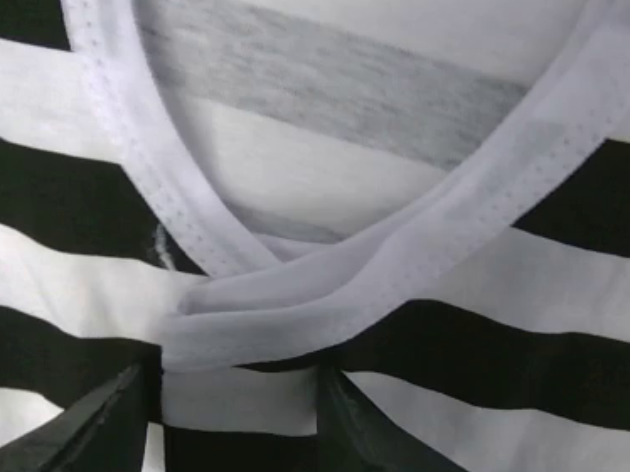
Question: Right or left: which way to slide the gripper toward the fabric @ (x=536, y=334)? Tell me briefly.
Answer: That's right.

